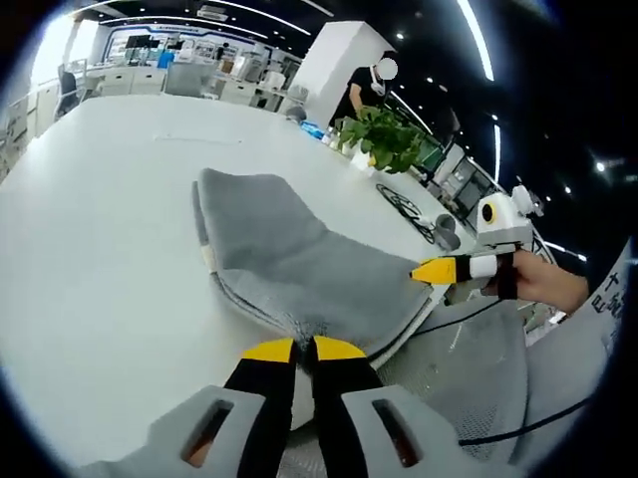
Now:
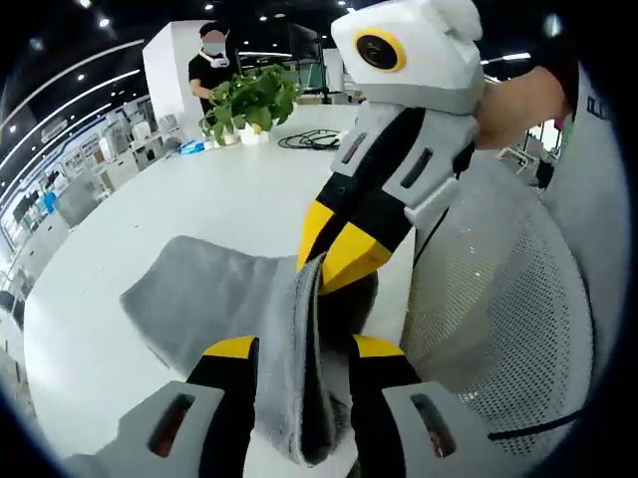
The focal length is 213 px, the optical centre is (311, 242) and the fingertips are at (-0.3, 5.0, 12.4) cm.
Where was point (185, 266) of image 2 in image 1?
[277, 199]
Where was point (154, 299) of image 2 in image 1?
[233, 195]
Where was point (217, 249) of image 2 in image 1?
[306, 210]
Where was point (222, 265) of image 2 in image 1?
[305, 221]
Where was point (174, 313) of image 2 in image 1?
[244, 217]
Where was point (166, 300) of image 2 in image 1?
[244, 205]
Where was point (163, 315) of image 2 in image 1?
[234, 211]
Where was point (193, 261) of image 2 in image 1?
[285, 201]
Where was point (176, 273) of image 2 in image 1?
[266, 197]
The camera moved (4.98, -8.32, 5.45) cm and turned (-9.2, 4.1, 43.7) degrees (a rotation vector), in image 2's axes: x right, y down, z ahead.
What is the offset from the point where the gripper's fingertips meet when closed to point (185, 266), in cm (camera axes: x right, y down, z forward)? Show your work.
Same point in image 1: (277, 199)
Lens distortion: large, but it has little effect on this depth
Corrected for the turn = (277, 199) rotated by (9.2, -4.1, -43.7) degrees = (227, 208)
Disparity in y = 208 - 266 = -58 px
Pixels from centre = 208 - 242 = -34 px
Depth = (focal length * move down - pixels from centre * move ahead) / disparity = (213 * (-8.32) - (-34) * 5.45) / (-58) = (-1772.16 - (-185.3)) / (-58) = -1586.86 / (-58) = 27.4 cm
Right of the camera ~ -18.7 cm
Down from the camera ~ 3.5 cm
Offset = (right, down, depth) - fingertips = (-18.7, 3.5, 27.4) - (-0.3, 5.0, 12.4) = (-18.4, -1.5, 15.0) cm
Is that point where the fingertips would close? no
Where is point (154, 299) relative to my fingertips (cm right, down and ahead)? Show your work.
Same point in image 1: (233, 195)
Lens distortion: too large to triangulate
Estimated depth ~ 22.7 cm
Right of the camera ~ -22.0 cm
Down from the camera ~ 7.9 cm
Offset = (right, down, depth) - fingertips = (-22.0, 7.9, 22.7) - (-0.3, 5.0, 12.4) = (-21.7, 2.9, 10.3) cm
Is that point where the fingertips would close? no
